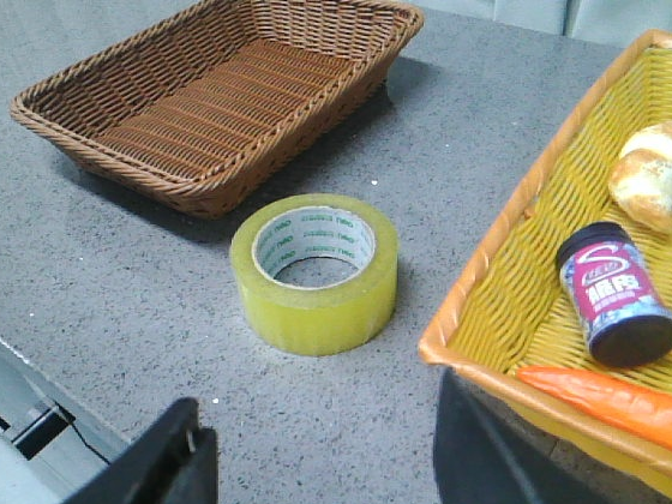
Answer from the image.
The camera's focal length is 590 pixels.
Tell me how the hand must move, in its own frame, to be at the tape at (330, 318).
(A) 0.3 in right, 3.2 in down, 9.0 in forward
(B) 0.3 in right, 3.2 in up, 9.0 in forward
A
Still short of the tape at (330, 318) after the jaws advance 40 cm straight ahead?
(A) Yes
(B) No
B
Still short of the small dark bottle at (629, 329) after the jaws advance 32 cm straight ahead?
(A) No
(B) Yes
A
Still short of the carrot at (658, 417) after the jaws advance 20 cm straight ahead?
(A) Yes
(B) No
B
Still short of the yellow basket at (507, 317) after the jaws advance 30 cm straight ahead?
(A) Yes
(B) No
B
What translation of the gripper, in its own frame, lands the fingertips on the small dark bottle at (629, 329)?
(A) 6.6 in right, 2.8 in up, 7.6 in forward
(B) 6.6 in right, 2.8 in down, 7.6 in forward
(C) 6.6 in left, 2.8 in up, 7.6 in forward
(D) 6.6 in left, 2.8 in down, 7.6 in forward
B
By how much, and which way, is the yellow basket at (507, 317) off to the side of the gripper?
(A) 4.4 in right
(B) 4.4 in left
A
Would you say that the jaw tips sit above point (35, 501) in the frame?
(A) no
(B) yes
B
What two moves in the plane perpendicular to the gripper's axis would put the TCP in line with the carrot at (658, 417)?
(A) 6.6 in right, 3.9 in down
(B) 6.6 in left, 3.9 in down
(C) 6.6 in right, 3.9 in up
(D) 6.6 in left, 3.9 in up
A
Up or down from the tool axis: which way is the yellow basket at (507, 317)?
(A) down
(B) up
A
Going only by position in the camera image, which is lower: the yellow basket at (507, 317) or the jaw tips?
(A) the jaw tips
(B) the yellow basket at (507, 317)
A
